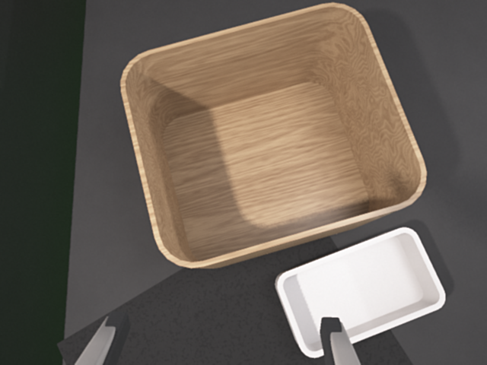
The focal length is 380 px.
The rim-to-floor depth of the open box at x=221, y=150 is 19.0 cm.
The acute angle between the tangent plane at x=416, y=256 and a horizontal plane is 90 deg.
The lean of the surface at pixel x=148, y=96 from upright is 0 deg.
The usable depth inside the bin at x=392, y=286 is 5.3 cm.
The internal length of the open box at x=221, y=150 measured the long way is 29.1 cm.
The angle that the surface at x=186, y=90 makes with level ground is 90 deg.
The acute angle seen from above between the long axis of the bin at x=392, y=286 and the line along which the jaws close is 22 deg.
